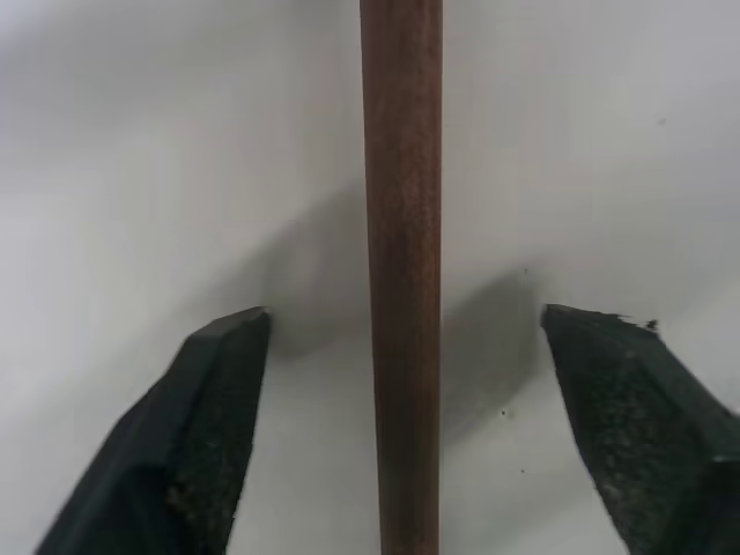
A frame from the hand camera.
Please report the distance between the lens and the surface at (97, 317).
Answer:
~11.1 cm.
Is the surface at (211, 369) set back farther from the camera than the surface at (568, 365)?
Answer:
No.
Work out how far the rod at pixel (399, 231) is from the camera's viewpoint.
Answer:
~7.9 cm.
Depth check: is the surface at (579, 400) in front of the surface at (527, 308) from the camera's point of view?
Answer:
Yes.
